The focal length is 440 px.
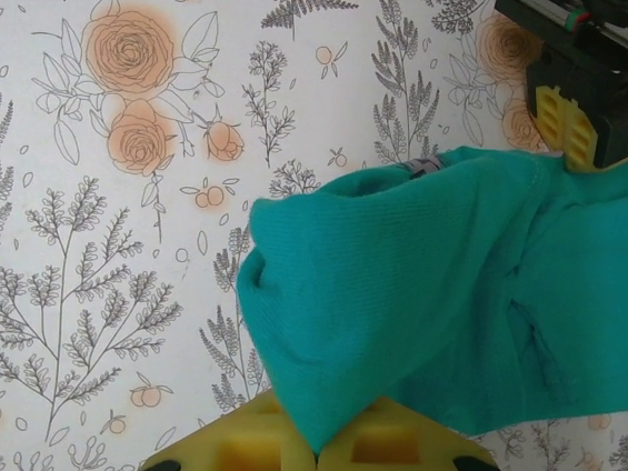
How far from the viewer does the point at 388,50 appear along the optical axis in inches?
8.68

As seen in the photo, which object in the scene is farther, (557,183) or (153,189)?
(557,183)

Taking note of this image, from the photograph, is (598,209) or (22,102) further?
(598,209)

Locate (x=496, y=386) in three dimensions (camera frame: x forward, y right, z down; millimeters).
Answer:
(214, 91, 75)

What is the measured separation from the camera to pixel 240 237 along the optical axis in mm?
209

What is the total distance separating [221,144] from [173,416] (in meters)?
0.13

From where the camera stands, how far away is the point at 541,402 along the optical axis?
0.23 meters

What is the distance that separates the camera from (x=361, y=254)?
71 mm

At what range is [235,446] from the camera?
7.0 cm

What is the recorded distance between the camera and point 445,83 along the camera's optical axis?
227 mm

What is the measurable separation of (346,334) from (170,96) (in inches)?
6.66

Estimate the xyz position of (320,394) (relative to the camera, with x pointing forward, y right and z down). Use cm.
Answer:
(7.0, 0.1, 2.6)

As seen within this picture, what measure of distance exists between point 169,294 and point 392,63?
0.16m

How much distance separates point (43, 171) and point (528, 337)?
9.75 inches

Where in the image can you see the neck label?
[422, 167]

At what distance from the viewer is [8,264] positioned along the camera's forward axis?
190 millimetres

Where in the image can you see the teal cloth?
[440,311]

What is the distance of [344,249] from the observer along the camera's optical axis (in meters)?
0.07

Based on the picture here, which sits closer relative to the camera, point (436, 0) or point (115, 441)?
point (115, 441)
